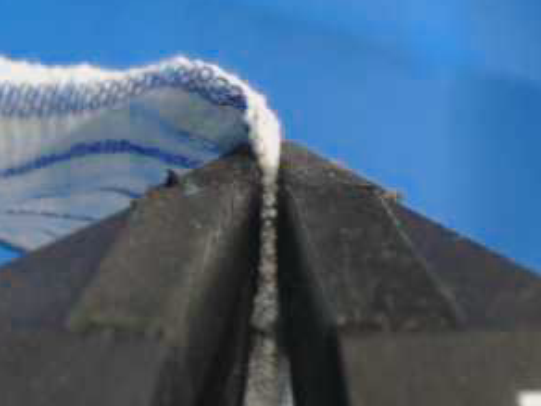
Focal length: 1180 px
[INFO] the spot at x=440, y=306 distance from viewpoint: 3.7in
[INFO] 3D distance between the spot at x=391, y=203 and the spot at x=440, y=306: 1.4in
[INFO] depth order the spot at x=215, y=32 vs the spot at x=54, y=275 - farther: the spot at x=215, y=32
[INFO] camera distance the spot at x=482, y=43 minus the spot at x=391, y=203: 10.5in
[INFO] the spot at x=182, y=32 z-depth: 13.7in
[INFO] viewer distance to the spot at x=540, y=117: 15.6in
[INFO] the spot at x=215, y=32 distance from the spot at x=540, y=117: 4.6in
